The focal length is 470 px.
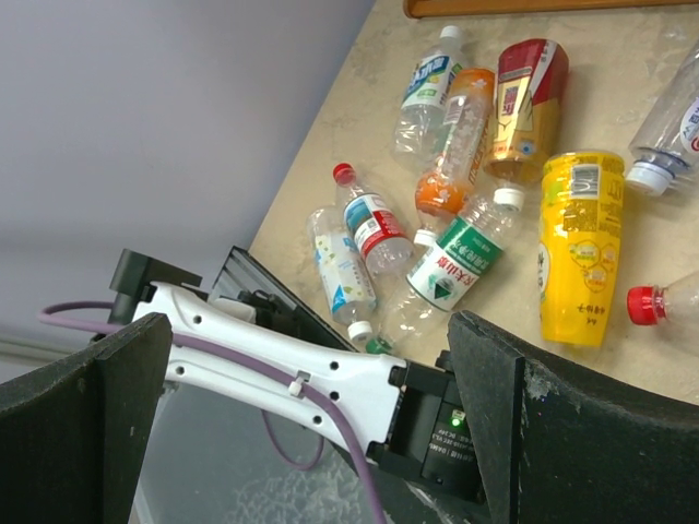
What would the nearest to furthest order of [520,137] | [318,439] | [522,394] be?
[522,394], [520,137], [318,439]

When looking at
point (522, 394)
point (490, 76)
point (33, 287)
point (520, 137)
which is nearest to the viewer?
point (522, 394)

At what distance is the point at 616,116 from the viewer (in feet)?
1.636

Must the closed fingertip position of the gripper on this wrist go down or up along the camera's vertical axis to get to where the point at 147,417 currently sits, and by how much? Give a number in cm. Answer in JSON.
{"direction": "down", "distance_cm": 2.4}

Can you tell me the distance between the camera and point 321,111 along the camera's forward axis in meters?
0.885

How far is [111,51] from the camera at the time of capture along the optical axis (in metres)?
0.691

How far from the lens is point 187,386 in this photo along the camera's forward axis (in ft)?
2.997

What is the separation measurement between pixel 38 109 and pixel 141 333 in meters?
0.723

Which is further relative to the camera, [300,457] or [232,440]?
[232,440]

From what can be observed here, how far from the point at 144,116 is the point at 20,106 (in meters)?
0.177

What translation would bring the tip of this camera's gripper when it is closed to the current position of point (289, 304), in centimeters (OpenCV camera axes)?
(-8.5, 5.0, 61.1)

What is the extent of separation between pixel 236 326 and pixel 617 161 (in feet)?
1.189

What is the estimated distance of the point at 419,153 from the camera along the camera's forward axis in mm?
598

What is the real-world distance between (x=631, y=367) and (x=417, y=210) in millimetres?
271

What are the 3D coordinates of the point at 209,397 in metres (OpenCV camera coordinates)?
(-0.261, 0.252, 0.851)

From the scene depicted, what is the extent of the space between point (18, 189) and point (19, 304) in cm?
19.8

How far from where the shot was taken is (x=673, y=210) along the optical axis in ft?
1.434

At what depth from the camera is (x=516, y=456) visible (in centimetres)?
10.3

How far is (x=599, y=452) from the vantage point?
74mm

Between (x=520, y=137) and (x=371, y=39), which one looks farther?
(x=371, y=39)

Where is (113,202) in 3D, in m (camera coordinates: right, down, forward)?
(-0.403, -0.101, 0.773)

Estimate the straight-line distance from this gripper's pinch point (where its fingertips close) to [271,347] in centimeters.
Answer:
15.2

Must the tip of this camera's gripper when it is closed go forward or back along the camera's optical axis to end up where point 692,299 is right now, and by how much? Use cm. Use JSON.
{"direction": "forward", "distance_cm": 22.6}

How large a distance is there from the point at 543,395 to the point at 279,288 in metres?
0.726

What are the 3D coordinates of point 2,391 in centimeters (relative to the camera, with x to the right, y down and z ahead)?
(-6.2, 2.3, 7.8)

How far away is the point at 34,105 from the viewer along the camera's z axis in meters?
0.659

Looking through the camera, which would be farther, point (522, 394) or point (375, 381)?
point (375, 381)
